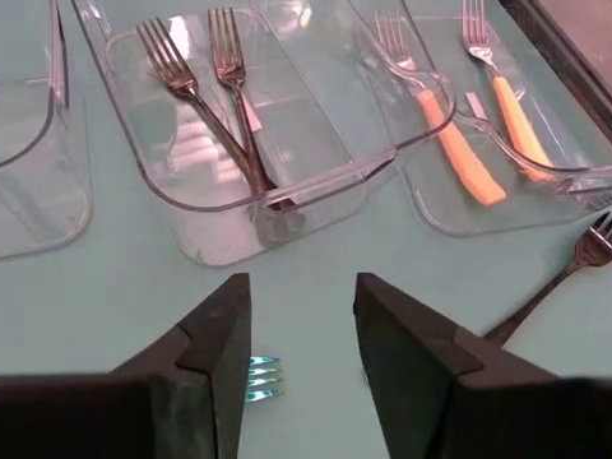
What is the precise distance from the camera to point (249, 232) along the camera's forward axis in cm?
28.3

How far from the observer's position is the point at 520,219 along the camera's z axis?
1.078 ft

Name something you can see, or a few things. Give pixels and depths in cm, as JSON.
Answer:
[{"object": "blue fork", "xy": [262, 376], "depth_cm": 24.3}]

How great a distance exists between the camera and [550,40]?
0.42m

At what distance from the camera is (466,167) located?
0.33 meters

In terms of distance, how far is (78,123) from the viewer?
29.8cm

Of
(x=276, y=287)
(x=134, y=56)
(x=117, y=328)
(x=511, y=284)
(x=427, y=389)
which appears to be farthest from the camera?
(x=134, y=56)

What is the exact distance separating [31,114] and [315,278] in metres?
0.24

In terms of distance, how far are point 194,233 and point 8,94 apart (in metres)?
0.18

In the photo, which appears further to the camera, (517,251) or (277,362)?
(517,251)

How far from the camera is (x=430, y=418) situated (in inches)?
2.85

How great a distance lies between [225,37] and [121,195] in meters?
0.16

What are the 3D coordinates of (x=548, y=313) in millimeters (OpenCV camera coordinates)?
(164, 56, 299)

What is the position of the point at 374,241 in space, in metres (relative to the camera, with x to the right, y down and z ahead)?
(0.047, 0.008, 0.298)

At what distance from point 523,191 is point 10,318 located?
1.204 ft

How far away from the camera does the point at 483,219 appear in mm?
323

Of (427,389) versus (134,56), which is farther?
(134,56)

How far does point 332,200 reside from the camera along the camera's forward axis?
305mm
